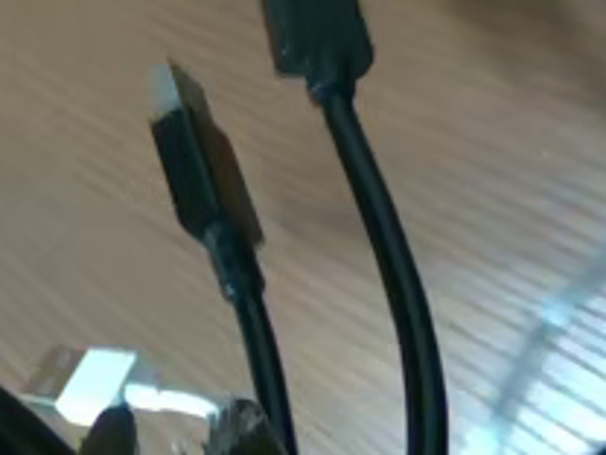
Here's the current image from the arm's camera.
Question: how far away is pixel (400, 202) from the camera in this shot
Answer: 19.0cm

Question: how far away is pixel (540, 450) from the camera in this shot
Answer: 17.6cm

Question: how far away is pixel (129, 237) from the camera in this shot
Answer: 24.3cm

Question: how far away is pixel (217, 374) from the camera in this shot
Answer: 22.6cm

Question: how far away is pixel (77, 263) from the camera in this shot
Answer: 25.7cm

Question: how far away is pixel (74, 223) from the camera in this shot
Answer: 25.7cm

